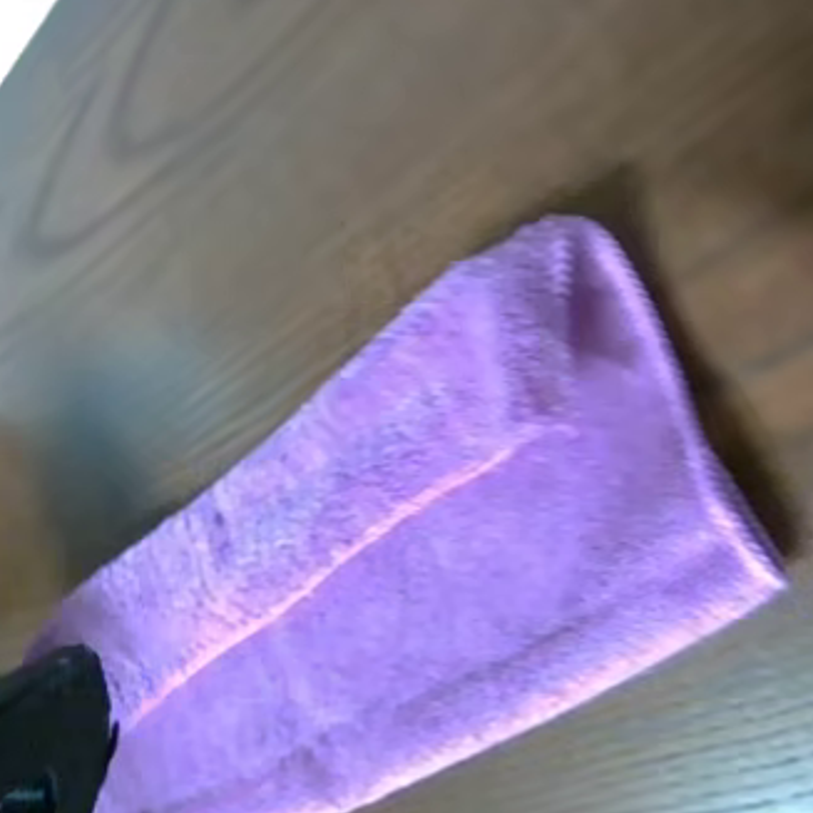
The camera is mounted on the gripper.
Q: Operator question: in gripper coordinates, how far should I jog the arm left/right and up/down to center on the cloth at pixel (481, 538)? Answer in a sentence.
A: Aligning the claw with the cloth at pixel (481, 538) in the gripper frame takes 0.4 cm to the left and 5.1 cm down.
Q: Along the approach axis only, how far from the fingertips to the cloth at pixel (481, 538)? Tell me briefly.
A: Still 12.2 cm.
